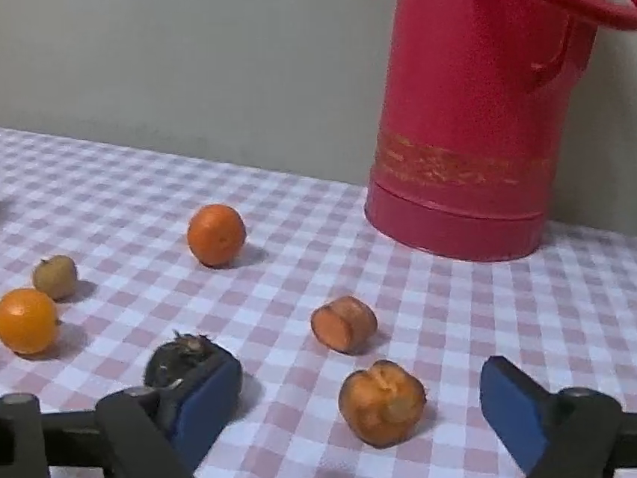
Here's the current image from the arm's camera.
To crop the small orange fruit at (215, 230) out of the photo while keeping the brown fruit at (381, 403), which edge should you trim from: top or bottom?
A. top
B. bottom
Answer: A
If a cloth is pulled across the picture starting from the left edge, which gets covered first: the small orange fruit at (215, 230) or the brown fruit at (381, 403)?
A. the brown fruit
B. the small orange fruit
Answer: B
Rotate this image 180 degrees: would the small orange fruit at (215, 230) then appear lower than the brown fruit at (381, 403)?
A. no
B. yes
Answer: B
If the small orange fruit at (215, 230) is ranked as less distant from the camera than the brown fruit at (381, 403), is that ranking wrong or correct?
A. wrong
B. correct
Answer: A
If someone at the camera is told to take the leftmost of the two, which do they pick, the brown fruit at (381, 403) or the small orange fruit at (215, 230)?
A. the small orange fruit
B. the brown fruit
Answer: A
